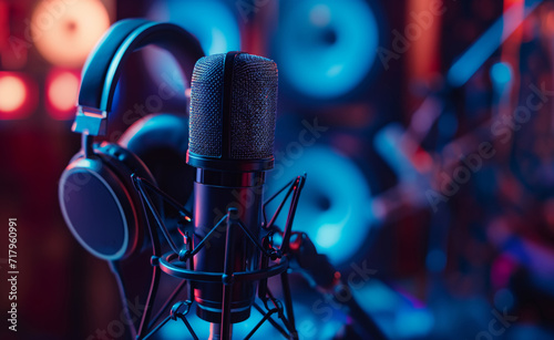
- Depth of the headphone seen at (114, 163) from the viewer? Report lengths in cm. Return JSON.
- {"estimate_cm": 53.9}
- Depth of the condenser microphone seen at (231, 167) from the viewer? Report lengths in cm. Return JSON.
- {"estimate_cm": 48.9}
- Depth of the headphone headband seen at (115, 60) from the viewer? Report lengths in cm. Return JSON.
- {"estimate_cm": 52.6}
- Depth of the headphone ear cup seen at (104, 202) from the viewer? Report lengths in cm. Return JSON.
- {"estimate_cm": 54.1}
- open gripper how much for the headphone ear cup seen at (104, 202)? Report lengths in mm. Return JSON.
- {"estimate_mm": 74}
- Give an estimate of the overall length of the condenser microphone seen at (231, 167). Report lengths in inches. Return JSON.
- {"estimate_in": 7.4}
